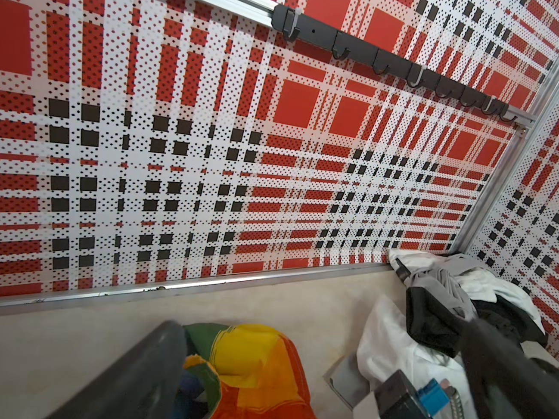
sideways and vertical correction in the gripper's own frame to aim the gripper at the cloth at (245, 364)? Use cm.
The gripper should go 8.2 cm to the left and 23.1 cm down.
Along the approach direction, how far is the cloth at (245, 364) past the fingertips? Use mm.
136 mm forward.
